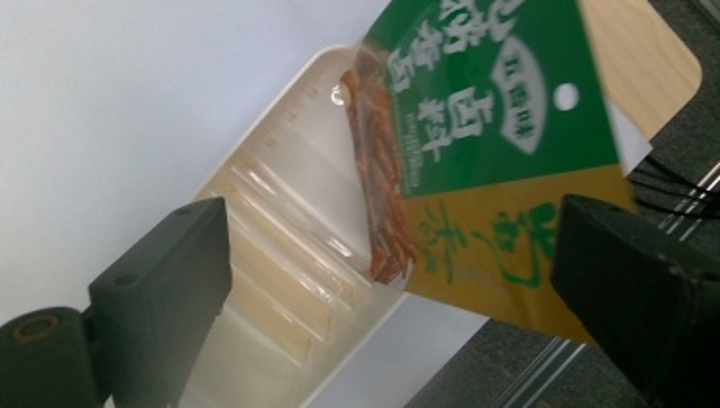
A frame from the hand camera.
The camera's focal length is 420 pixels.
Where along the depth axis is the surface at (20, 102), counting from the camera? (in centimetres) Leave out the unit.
31.7
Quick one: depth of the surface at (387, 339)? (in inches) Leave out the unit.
14.2
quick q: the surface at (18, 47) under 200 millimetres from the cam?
no
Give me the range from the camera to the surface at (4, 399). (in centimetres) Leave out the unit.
5.0
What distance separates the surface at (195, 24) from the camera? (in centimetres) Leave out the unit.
32.1
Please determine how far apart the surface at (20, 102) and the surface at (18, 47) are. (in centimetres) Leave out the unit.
4.1
